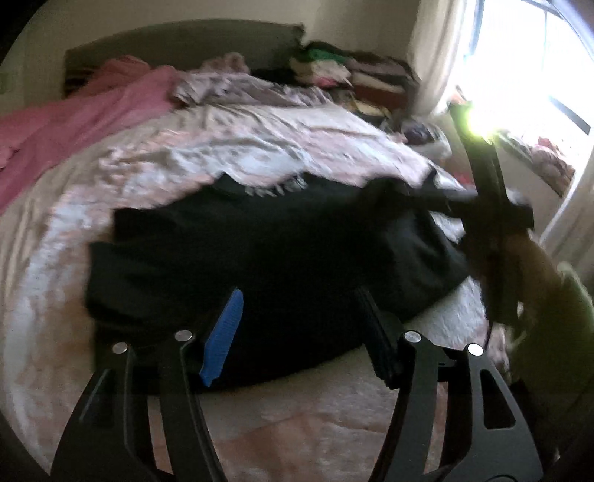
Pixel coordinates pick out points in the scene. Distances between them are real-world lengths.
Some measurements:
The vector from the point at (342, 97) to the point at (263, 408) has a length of 67.2 inches.
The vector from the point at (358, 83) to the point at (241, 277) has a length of 69.8 inches.
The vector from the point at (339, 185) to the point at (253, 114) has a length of 19.8 inches.
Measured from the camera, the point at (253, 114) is 26.1 inches away.
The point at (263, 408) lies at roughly 4.8 inches from the camera.
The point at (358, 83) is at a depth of 54.9 inches.
